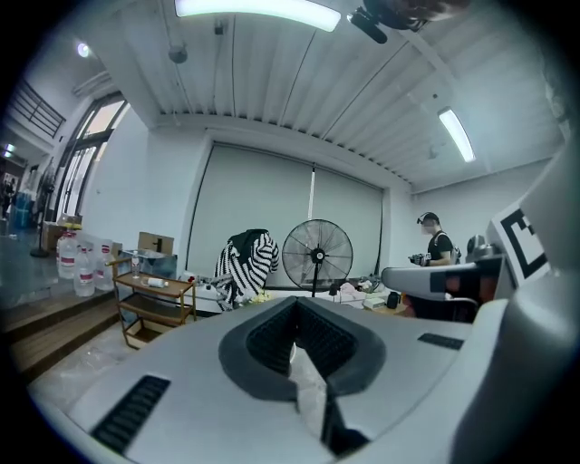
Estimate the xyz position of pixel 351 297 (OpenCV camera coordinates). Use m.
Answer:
(0.964, 1.076, 1.995)

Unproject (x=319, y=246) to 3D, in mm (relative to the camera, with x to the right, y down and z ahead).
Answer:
(293, 152, 1428)

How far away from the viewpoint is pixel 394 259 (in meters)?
2.346

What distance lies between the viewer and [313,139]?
1.905 meters

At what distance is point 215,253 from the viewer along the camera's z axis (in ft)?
5.485

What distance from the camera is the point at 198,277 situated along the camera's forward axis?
1506mm

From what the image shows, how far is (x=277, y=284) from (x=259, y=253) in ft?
3.064

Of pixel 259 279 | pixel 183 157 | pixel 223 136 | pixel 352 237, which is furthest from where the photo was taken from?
pixel 352 237

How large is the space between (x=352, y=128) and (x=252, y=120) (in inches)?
57.75

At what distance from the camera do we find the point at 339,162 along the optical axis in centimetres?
208.2

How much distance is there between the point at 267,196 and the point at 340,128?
1.471m

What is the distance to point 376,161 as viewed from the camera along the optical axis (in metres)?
2.199

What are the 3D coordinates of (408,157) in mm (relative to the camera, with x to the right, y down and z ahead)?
(2074, -1334, 1813)

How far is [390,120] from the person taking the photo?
1.257 meters

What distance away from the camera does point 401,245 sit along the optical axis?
8.017 feet

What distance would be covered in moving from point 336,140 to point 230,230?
2.132 m

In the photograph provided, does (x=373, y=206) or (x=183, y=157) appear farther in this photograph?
(x=373, y=206)

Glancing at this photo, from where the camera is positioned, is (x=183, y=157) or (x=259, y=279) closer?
(x=259, y=279)

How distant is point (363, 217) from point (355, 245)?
561mm

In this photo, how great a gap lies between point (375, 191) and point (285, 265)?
8.230 feet

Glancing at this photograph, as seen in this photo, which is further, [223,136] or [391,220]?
[391,220]

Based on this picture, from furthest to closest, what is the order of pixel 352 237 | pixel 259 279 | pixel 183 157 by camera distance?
pixel 352 237
pixel 183 157
pixel 259 279

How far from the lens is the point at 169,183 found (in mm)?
1366
